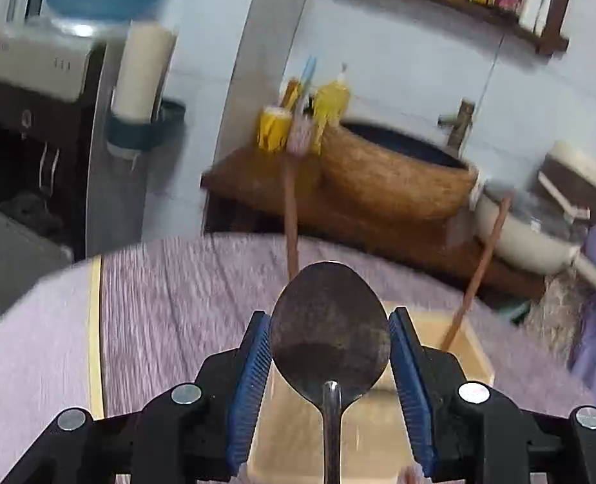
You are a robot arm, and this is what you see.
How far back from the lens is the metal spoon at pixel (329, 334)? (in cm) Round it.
10 centimetres, roughly.
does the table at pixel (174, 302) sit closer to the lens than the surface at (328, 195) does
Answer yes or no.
Yes
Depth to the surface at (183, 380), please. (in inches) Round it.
Roughly 14 inches from the viewpoint.
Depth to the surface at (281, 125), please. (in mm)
It's about 1024 millimetres away.
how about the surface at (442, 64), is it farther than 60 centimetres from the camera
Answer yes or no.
Yes
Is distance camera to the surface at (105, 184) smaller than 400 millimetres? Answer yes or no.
No
